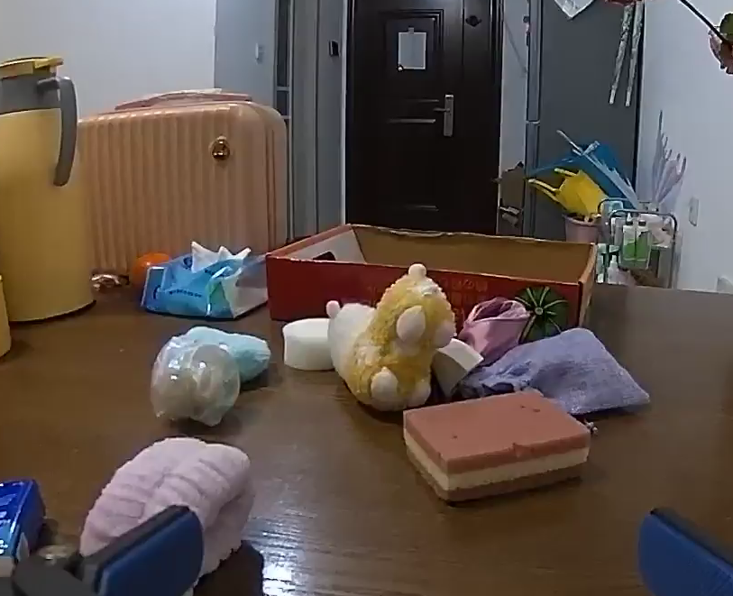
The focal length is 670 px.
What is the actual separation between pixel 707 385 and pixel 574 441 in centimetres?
23.3

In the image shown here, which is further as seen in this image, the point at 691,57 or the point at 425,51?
the point at 425,51

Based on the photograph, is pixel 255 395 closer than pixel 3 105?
Yes

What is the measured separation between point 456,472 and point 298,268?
0.377m

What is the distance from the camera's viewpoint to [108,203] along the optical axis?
2.915 feet

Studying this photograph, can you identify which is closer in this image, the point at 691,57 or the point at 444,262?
the point at 444,262

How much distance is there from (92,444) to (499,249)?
0.567 m

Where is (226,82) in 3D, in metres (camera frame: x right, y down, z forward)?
(-0.697, -1.066, 3.154)

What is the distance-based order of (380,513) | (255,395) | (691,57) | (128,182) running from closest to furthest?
(380,513)
(255,395)
(128,182)
(691,57)

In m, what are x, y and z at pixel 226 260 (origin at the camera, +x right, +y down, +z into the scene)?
(-0.161, -0.045, 0.765)

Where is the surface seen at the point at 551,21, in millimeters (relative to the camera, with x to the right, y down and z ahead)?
(891, -1399, 3065)

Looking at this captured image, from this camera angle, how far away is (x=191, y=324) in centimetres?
73.2

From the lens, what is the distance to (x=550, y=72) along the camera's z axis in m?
3.139

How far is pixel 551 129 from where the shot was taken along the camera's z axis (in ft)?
10.532

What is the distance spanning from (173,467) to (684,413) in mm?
395

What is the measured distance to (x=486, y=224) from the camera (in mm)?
5121

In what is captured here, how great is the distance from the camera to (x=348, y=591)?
0.305 meters

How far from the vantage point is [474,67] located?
190.17 inches

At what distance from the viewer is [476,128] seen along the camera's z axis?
4.944m

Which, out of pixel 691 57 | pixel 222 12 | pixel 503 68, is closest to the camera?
pixel 691 57

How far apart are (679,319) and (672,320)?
0.72 inches

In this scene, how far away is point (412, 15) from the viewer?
15.867ft

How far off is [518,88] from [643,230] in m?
2.936
